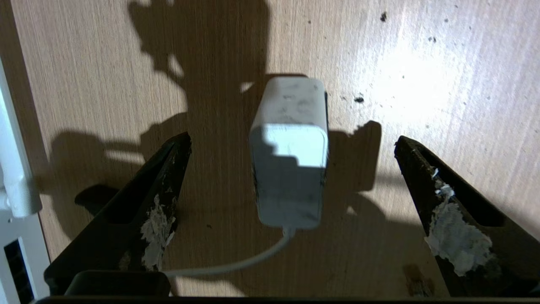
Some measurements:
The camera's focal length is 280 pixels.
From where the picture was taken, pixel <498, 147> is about 15 cm away.
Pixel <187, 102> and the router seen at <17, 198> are 13 cm apart.
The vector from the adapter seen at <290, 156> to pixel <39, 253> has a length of 22 cm.
